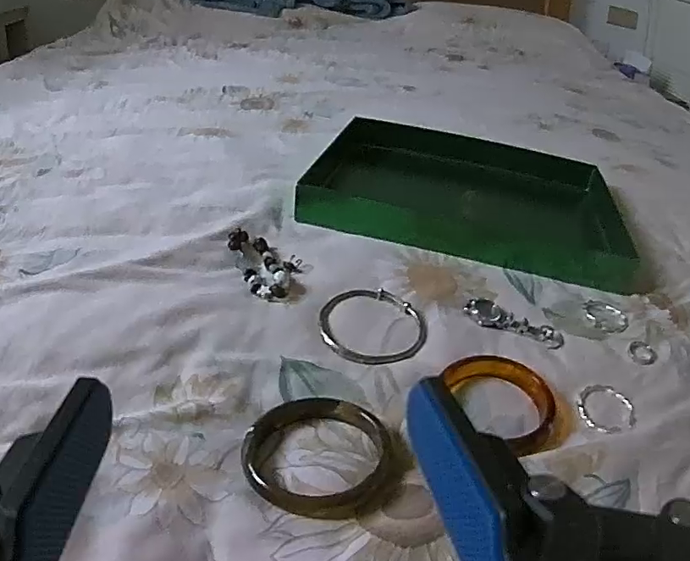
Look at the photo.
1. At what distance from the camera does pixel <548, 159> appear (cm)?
It's 55.8 cm away.
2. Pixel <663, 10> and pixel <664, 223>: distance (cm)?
About 200.4 cm apart.
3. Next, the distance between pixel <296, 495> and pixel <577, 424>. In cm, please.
My estimate is 16.8 cm.
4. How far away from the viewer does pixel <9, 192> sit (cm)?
I'd estimate 44.2 cm.
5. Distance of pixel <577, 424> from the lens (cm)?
27.9 cm from the camera.
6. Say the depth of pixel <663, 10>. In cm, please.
That's 177.5 cm.
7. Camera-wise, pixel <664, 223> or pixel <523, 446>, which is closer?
Pixel <523, 446>, I think.
